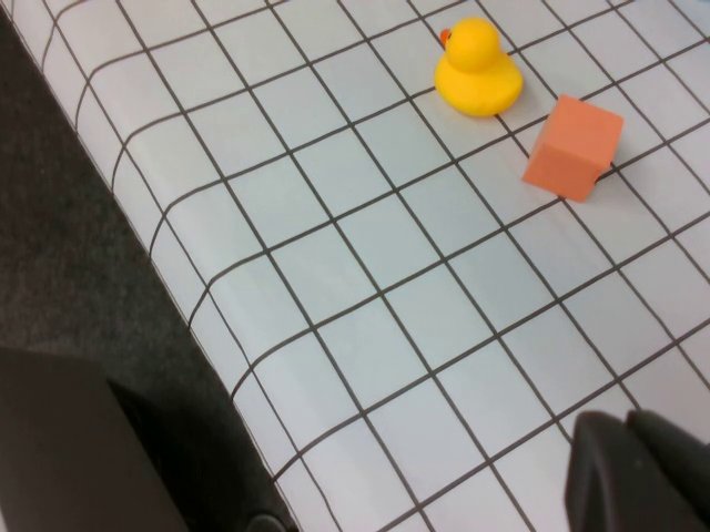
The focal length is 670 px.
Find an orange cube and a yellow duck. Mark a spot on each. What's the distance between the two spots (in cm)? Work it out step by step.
Orange cube: at (572, 145), depth: about 35.1 cm
Yellow duck: at (478, 73), depth: about 37.9 cm
Difference in the image plane: about 6.3 cm
Depth difference = 37.9 - 35.1 = 2.8 cm
Straight-line distance = sqrt(difference in the image plane^2 + depth difference^2) = sqrt(6.3^2 + 2.8^2) = 6.9 cm
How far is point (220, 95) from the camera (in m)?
0.39
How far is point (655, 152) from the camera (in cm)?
40.0
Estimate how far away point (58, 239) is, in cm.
100.0
